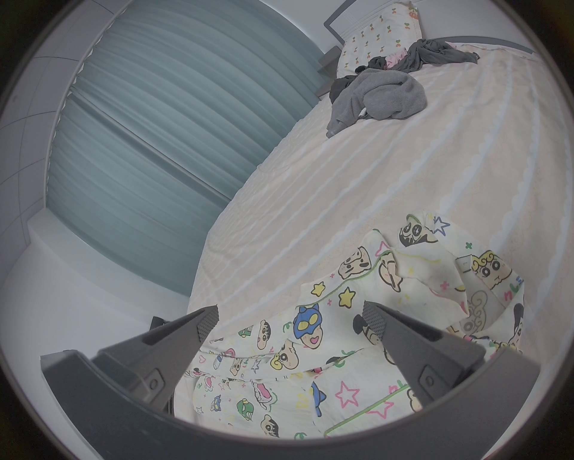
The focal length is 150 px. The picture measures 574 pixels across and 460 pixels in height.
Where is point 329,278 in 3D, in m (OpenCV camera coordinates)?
(0.059, 0.066, 0.204)

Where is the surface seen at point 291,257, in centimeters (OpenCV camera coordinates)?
(1.0, 5.4, 31.0)

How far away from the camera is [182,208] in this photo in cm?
138.7

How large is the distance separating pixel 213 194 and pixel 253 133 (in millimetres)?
687

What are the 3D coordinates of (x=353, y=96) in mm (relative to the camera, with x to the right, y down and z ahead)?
(191, -382, 335)

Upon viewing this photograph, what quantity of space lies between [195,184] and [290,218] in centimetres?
133.1

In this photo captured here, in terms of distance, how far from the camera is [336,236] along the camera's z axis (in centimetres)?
24.8

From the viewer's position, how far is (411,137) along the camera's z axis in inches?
8.27

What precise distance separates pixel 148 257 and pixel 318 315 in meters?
2.229

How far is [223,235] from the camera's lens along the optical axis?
84.7cm

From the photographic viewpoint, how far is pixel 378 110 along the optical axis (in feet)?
0.933

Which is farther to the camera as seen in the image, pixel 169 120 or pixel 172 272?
pixel 172 272

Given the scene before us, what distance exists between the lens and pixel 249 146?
4.185ft

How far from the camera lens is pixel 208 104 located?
3.261 feet

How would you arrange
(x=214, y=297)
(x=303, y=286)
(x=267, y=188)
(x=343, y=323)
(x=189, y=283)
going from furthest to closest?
1. (x=189, y=283)
2. (x=267, y=188)
3. (x=214, y=297)
4. (x=303, y=286)
5. (x=343, y=323)

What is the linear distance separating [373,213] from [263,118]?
1.401m

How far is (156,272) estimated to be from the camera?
1.646 m

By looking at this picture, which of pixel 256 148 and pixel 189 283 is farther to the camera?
pixel 189 283

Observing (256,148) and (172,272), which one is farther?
(172,272)

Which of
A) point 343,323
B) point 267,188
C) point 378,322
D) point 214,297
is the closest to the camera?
point 378,322

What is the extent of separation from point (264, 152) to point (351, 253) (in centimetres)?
138.3

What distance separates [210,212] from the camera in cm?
148.9

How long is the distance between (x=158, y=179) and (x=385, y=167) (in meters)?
1.722
